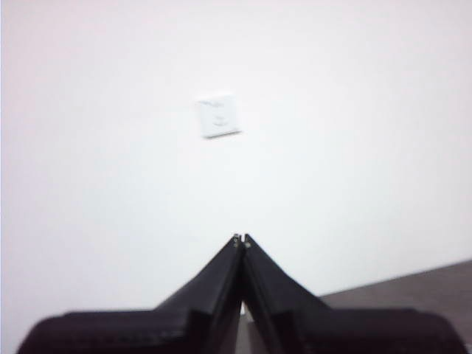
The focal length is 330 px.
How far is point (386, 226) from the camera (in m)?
0.89
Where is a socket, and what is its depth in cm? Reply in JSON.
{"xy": [219, 115], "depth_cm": 81.9}
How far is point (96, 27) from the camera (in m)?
0.76
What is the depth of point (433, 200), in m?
0.90
